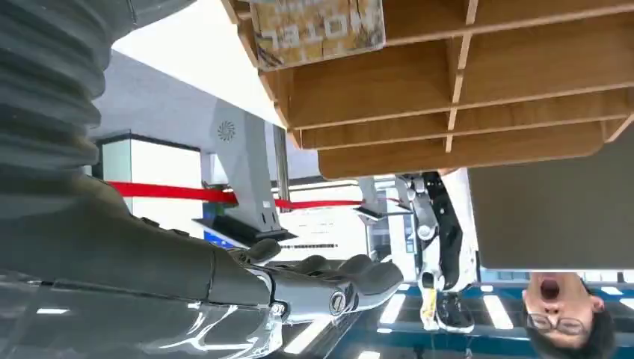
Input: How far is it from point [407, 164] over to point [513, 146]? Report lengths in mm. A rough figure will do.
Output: Approximately 72 mm.
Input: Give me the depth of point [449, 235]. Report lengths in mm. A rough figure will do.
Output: Somewhere near 1894 mm.
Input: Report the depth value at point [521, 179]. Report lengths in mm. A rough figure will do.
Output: I'd estimate 294 mm.
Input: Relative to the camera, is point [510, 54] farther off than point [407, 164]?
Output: no
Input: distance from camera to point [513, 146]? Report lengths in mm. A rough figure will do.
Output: About 222 mm from the camera.
